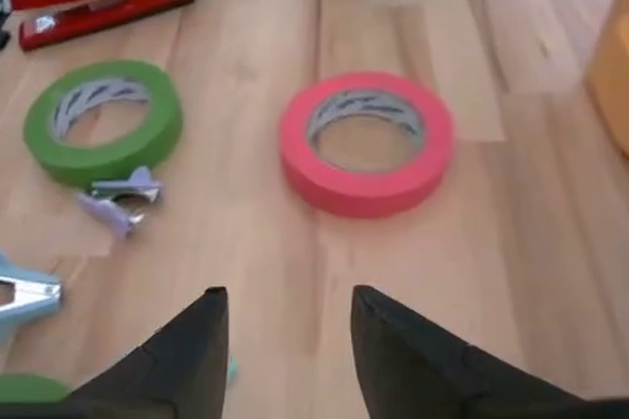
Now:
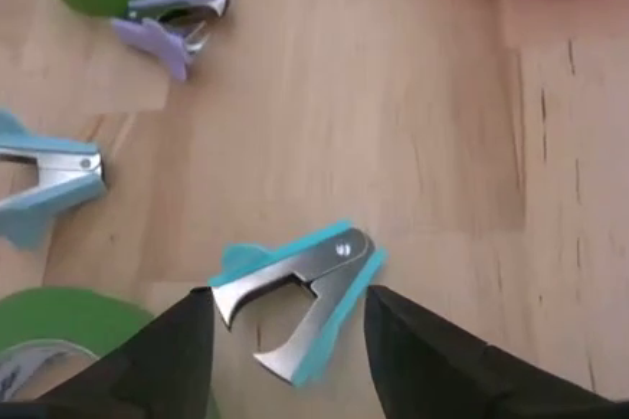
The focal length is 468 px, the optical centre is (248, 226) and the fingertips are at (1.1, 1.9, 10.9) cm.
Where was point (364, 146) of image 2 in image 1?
[232, 295]
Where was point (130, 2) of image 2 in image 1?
[93, 183]
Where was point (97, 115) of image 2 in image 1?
[59, 255]
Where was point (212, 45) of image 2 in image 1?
[145, 220]
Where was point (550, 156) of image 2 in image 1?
[334, 312]
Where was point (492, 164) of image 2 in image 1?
[301, 314]
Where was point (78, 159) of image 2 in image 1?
[44, 286]
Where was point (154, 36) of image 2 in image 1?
[107, 212]
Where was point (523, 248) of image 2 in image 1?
[315, 366]
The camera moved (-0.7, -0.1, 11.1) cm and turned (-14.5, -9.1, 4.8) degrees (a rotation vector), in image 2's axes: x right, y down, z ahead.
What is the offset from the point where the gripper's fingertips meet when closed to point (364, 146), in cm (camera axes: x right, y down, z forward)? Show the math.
Match in image 1: (232, 295)
Lens distortion: small
Without the rotation = (232, 295) rotated by (14.5, 9.1, -4.8) degrees = (308, 174)
Shift in x = 308 - 364 = -56 px
Pixels from centre = 308 - 248 = 60 px
Depth = (focal length · move right - pixels from centre · move ahead) / shift = (468 · (-0.7) - 60 · 11.1) / (-56) = (-327.6 - 666) / (-56) = -993.6 / (-56) = 17.7 cm
Right of the camera = (x - centre x) · depth / focal length = (364 - 248) · 17.7 / 468 = 4.4 cm
Down from the camera = (y - centre y) · depth / focal length = (146 - 226) · 17.7 / 468 = -3.0 cm
From the fingertips = (right, down, depth) - fingertips = (4.4, -3.0, 17.7) - (1.1, 1.9, 10.9) = (3.3, -4.9, 6.8) cm
Is that point where the fingertips would close? no
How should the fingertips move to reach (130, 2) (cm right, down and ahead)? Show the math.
Match in image 1: (93, 183)
Lens distortion: small
Without the rotation = (93, 183) rotated by (14.5, 9.1, -4.8) degrees = (158, 73)
Shift in y = 73 - 2 = 71 px
Pixels from centre = 73 - 226 = -153 px
Depth = (focal length · move down - pixels from centre · move ahead) / shift = (468 · (-0.1) - (-153) · 11.1) / 71 = (-46.8 - (-1698.3)) / 71 = 1651.5 / 71 = 23.3 cm
Right of the camera = (x - centre x) · depth / focal length = (130 - 248) · 23.3 / 468 = -5.9 cm
Down from the camera = (y - centre y) · depth / focal length = (2 - 226) · 23.3 / 468 = -11.2 cm
From the fingertips = (right, down, depth) - fingertips = (-5.9, -11.2, 23.3) - (1.1, 1.9, 10.9) = (-7.0, -13.1, 12.4) cm
Is that point where the fingertips would close? no
